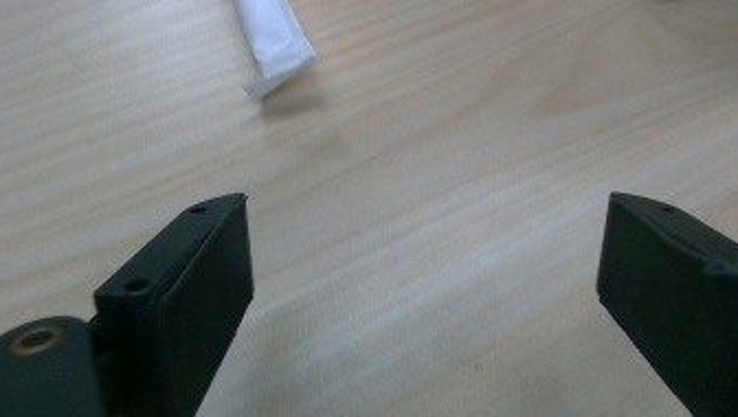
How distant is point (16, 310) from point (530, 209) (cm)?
13.9
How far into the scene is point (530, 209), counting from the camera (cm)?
14.0
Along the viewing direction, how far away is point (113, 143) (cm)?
15.0
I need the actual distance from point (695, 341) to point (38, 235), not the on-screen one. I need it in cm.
15.4
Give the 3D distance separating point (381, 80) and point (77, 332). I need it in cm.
12.6
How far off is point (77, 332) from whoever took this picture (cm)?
6.4
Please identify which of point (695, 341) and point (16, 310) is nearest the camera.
point (695, 341)
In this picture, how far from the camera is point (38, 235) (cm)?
13.4
